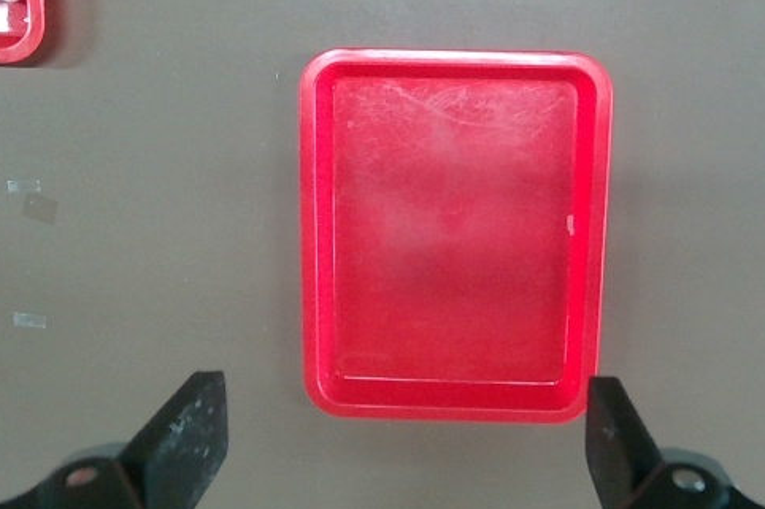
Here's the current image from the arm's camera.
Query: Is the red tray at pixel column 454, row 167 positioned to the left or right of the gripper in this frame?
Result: Right.
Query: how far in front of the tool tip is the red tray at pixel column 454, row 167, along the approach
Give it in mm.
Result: 398 mm.
